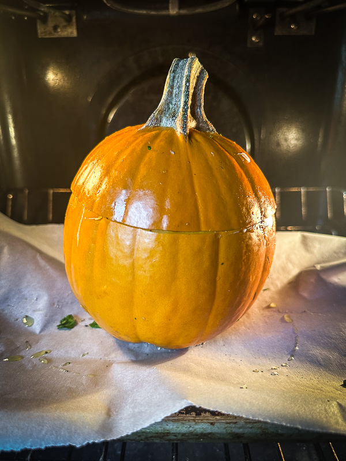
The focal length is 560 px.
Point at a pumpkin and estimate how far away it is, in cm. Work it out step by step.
Pixel: (169, 225)
Endpoints: (155, 344), (192, 56)
Span in the image = √((192 − 155)² + (344 − 56)²) = 290 px
Physical span ≈ 24.3 cm
Depth = focal length × physical span / span in the image = 560 × 24.3 / 290 = 46.9 cm
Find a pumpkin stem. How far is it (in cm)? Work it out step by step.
Pixel: (183, 99)
Endpoints: (177, 133), (192, 56)
Span in the image = √((192 − 177)² + (133 − 56)²) = 78 px
Physical span ≈ 6.8 cm
Depth = focal length × physical span / span in the image = 560 × 6.8 / 78 = 48.8 cm
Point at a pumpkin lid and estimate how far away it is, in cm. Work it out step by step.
Pixel: (175, 169)
Endpoints: (85, 160), (265, 179)
Span in the image = √((265 − 85)² + (179 − 160)²) = 181 px
Physical span ≈ 15.1 cm
Depth = focal length × physical span / span in the image = 560 × 15.1 / 181 = 46.7 cm
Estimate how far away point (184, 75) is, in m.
0.474
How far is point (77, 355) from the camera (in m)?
0.501
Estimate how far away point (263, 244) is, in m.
0.487
